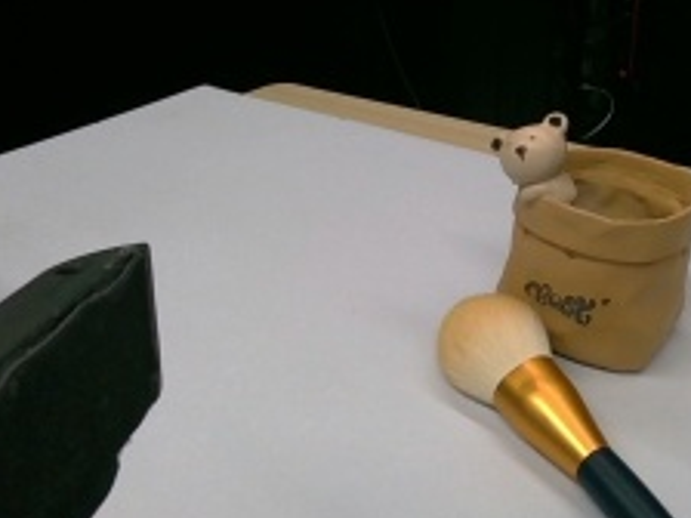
### The spot at [476, 362] or the spot at [229, 328]: which one is nearer the camera?
the spot at [476, 362]

### Estimate depth: the spot at [84, 386].
About 7.8 cm.

### Report the depth value at the spot at [180, 242].
It's 43.2 cm away.

### how far is the spot at [229, 328] from the spot at [473, 90] in real life
Roughly 125.3 cm in a straight line.

